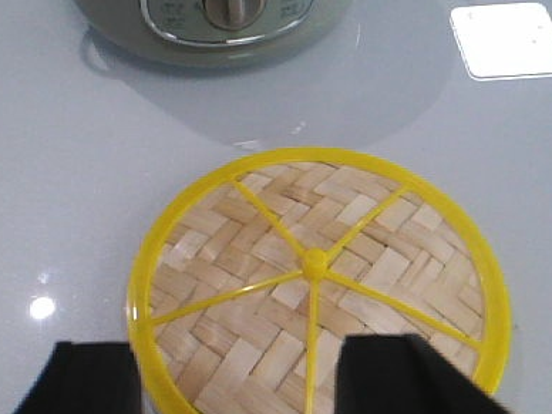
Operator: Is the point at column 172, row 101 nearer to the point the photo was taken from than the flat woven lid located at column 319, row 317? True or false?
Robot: False
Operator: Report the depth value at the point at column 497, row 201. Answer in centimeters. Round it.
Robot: 48 cm
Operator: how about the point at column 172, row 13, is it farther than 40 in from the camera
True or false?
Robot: False
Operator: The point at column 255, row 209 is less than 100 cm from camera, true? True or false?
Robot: True
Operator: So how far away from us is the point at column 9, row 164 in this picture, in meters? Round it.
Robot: 0.49 m
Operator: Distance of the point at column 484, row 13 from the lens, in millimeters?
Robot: 598 mm
